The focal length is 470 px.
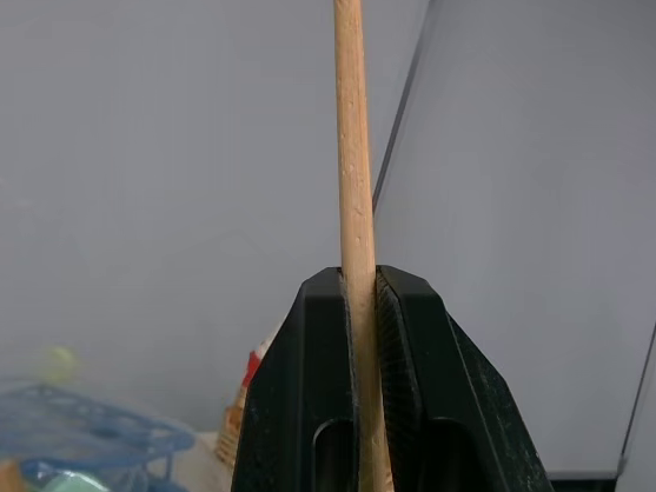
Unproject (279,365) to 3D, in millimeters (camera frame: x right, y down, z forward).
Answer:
(-7, 17, 66)

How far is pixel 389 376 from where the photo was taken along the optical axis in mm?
74

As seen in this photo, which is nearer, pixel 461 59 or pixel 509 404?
pixel 509 404

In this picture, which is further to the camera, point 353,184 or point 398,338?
point 353,184

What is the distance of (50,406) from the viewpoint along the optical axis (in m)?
0.371

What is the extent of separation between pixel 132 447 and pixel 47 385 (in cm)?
12.9

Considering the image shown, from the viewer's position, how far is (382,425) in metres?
0.082

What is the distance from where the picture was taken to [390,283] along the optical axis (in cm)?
8.4

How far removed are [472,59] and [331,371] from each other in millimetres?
870

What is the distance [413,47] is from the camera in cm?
78.0

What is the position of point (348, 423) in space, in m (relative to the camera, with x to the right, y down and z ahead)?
(0.002, 0.022, 0.058)

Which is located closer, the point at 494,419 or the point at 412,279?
the point at 494,419

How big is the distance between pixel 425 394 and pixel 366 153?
5.6 cm

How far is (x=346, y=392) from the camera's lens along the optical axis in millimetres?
60

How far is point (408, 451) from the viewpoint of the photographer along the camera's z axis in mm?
64

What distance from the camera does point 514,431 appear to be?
6.1cm

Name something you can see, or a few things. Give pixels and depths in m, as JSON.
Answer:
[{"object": "wooden chopsticks", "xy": [352, 141], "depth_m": 0.099}]
